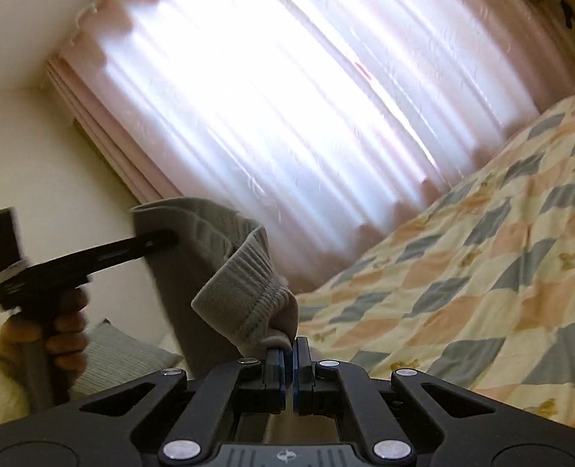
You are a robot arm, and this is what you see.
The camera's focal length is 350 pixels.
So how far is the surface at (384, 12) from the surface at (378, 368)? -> 1662 millimeters
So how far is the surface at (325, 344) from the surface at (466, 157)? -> 1310 millimeters
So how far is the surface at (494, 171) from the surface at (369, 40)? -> 959 millimeters
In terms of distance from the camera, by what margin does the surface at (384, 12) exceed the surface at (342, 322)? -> 426 millimeters
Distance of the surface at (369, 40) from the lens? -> 1587 millimeters
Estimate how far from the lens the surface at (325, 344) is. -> 1032 millimeters
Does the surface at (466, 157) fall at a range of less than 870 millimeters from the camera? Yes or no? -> no
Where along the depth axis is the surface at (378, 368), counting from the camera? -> 779 millimeters
